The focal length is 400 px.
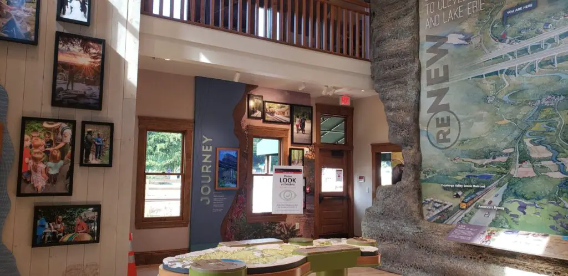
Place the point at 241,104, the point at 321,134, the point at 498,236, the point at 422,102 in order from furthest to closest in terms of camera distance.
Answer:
the point at 321,134
the point at 241,104
the point at 422,102
the point at 498,236

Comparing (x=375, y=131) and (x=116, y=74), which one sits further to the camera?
(x=375, y=131)

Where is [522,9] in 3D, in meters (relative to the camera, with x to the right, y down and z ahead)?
(3.05, -1.65, 5.10)

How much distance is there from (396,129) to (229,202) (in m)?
3.33

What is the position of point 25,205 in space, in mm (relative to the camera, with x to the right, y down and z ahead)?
(-2587, 675, 3984)

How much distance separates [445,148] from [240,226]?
157 inches

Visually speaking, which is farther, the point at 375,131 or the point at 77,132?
the point at 375,131

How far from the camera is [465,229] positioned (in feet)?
17.6

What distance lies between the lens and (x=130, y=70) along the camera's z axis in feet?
15.1

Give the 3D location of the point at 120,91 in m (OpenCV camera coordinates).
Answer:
(-1.85, -0.53, 4.52)

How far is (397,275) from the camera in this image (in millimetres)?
6184

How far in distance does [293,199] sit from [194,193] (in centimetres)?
180

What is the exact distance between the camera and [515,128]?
5.07 metres

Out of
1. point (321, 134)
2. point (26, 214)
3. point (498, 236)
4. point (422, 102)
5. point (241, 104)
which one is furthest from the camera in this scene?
point (321, 134)

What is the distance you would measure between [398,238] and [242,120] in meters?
3.61

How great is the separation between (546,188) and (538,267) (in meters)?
0.92

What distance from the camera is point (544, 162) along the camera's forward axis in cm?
476

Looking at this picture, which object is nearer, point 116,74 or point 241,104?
point 116,74

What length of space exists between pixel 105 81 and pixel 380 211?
15.0 ft

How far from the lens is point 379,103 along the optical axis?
896 cm

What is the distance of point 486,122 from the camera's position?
17.7 ft

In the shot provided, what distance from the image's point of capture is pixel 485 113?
5402mm

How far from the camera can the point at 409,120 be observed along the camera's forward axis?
6.34 metres
